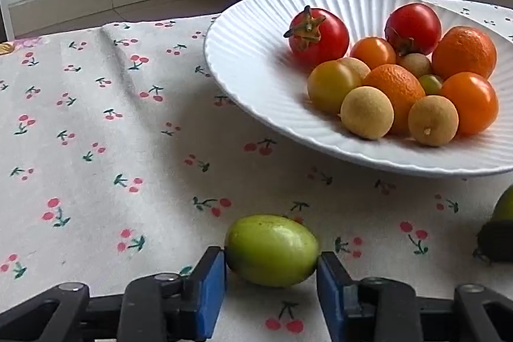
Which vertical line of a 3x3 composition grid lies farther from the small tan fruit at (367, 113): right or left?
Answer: left
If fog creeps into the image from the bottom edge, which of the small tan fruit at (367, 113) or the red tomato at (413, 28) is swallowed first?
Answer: the small tan fruit
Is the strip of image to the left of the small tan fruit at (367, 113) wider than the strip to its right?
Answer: yes
